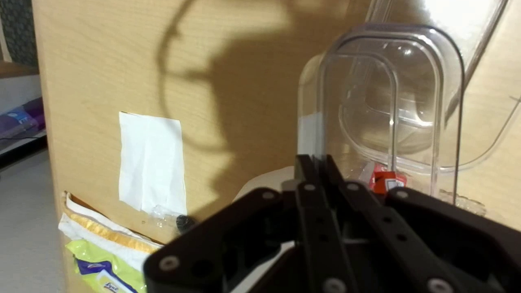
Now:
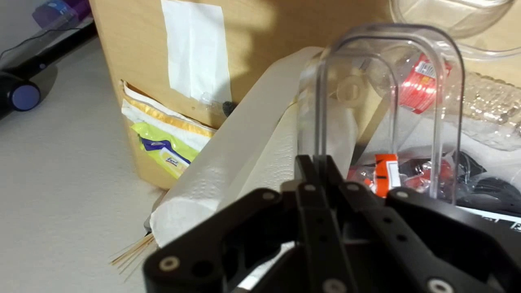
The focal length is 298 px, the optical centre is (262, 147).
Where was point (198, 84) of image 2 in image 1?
[150, 195]
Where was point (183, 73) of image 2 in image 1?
[135, 184]
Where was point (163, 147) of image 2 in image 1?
[102, 270]
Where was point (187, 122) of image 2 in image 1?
[134, 239]
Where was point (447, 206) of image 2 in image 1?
on the gripper
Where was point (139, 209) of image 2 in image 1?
out of view
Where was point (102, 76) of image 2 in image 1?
[51, 186]
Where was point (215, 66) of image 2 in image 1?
[171, 177]
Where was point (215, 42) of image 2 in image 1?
[172, 154]
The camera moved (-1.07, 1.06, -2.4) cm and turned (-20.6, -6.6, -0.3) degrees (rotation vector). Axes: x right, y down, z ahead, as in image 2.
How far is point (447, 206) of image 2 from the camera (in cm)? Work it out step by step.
Match in image 1: it moves with the camera, so can't triangulate
Depth by eye ≈ 11.3 cm
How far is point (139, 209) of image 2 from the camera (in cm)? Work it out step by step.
Match in image 1: out of view, so can't triangulate
Depth by eye ≈ 78.7 cm
